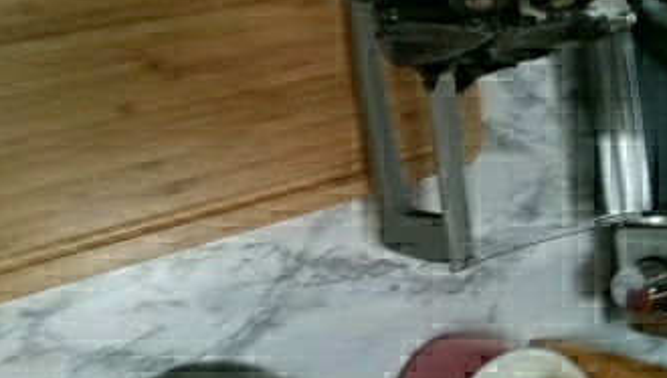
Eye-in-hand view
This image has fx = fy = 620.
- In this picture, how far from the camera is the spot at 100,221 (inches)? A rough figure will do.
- about 14 in
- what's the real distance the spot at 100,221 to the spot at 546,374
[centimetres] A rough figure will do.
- about 27 cm
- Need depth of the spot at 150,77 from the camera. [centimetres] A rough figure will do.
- about 37 cm
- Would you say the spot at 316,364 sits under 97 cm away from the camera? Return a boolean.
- true
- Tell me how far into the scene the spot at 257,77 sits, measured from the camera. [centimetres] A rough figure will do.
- about 39 cm
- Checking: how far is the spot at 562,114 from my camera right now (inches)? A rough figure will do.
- about 19 in
